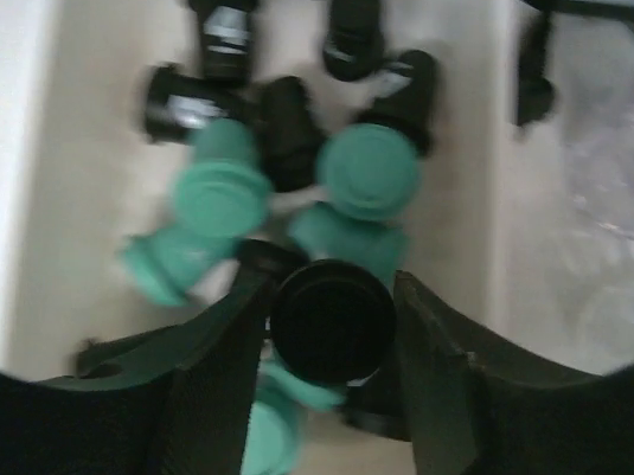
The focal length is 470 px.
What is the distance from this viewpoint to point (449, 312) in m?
0.106

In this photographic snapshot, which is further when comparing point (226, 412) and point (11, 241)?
point (11, 241)

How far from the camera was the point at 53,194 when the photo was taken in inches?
6.43

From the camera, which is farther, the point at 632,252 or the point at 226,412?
the point at 632,252

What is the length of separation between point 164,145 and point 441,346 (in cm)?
16.9

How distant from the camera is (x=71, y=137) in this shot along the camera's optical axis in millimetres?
167

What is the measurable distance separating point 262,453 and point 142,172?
129mm

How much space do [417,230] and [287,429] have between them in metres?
0.098

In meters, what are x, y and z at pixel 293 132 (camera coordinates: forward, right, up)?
(0.184, -0.009, 0.042)

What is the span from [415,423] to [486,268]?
0.076m

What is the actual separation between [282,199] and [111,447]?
0.525 feet

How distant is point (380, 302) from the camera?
13.6 cm

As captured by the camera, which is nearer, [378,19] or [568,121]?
[378,19]

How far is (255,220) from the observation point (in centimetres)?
17.3

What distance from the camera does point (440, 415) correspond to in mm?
84

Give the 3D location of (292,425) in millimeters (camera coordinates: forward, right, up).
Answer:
(160, -9, -65)

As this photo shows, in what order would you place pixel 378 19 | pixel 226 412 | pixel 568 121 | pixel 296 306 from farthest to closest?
pixel 568 121 > pixel 378 19 > pixel 296 306 > pixel 226 412

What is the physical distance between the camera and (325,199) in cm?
20.7

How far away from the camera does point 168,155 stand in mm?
213

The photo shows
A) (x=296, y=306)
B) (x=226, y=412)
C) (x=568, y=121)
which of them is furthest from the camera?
(x=568, y=121)

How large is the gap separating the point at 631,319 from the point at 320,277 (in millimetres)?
150

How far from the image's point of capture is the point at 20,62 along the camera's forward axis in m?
0.230

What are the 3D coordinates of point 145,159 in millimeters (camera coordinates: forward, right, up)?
(210, -77, 35)
